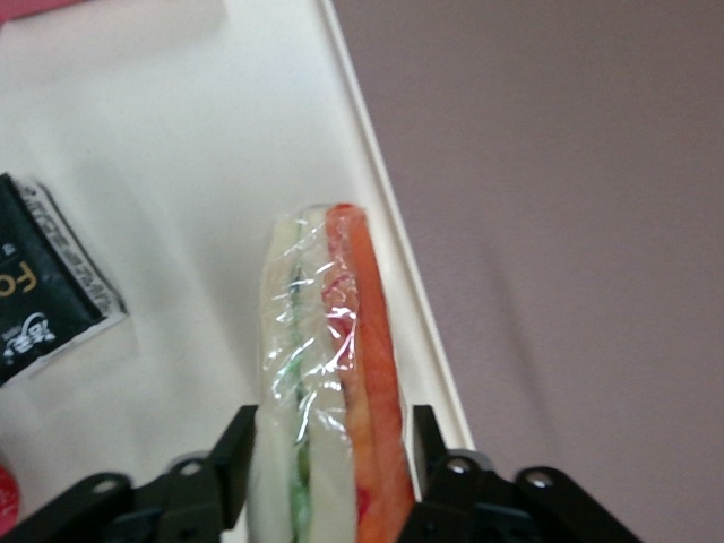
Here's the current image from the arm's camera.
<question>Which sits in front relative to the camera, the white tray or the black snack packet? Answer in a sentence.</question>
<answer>The white tray and the black snack packet differ in depth, and the closer of them is the black snack packet.</answer>
